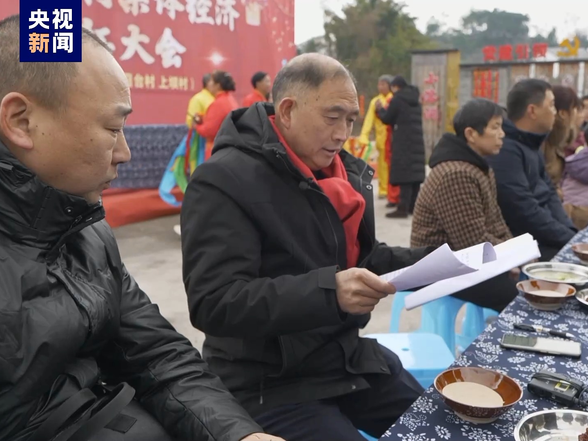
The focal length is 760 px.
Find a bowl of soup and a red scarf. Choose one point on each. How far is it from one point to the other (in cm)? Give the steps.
Bowl of soup: at (478, 393), depth ≈ 135.5 cm
Red scarf: at (337, 196), depth ≈ 174.5 cm
Difference in the image plane ≈ 44.3 cm
Depth difference = 174.5 − 135.5 = 39.0 cm
Total distance = √(difference in the image plane² + depth difference²) = √(44.3² + 39.0²) = 59.0 cm
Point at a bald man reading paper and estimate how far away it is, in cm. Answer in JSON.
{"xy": [293, 264], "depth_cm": 165.8}
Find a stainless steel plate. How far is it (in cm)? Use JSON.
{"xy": [569, 426], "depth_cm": 127.5}
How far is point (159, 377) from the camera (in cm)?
143.4
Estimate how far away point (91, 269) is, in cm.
134.1
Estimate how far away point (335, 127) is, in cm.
171.0
